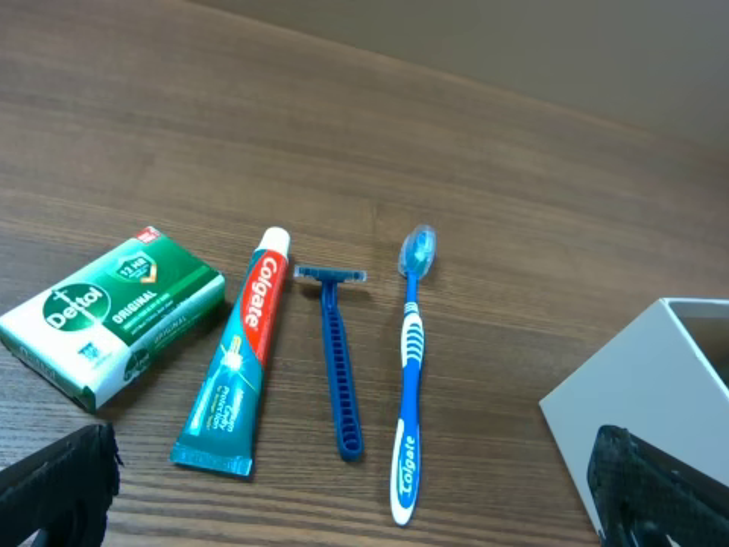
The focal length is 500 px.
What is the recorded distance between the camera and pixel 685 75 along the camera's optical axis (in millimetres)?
611

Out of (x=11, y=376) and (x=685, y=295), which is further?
(x=685, y=295)

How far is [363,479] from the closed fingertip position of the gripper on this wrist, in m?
0.15

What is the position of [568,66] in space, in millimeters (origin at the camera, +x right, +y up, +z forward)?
(248, 252, 600)

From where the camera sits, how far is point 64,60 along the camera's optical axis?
1.285 feet

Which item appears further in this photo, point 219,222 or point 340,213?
point 340,213

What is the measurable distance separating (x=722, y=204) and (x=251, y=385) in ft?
1.93

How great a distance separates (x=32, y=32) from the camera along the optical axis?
0.41 metres

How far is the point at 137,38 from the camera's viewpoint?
0.45 m

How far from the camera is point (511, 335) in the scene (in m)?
0.33

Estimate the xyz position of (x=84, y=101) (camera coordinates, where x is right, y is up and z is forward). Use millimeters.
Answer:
(-210, 129, 363)

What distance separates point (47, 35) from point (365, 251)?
0.33 metres

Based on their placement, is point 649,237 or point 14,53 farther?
point 649,237

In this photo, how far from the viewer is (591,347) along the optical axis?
0.34 metres

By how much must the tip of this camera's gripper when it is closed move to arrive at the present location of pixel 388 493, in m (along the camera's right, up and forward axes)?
(0.014, -0.070, 0.137)

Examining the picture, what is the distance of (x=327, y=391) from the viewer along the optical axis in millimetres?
258

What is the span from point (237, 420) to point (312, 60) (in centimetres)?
41.4

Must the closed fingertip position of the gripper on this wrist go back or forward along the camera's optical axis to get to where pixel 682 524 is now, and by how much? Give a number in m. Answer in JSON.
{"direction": "back", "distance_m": 0.025}

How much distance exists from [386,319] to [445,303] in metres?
0.05

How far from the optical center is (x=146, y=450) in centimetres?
21.3

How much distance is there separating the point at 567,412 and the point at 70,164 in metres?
0.34

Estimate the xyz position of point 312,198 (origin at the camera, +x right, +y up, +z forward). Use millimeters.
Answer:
(-39, 55, 363)

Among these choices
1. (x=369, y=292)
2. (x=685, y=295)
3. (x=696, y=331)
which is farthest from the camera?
(x=685, y=295)

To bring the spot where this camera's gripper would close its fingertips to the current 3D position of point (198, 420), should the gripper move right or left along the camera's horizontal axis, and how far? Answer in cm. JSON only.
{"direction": "left", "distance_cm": 7.2}

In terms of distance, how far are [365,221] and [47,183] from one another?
0.21 meters

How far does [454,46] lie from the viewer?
58.0 centimetres

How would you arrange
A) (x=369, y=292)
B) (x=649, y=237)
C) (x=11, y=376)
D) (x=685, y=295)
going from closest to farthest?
(x=11, y=376)
(x=369, y=292)
(x=685, y=295)
(x=649, y=237)
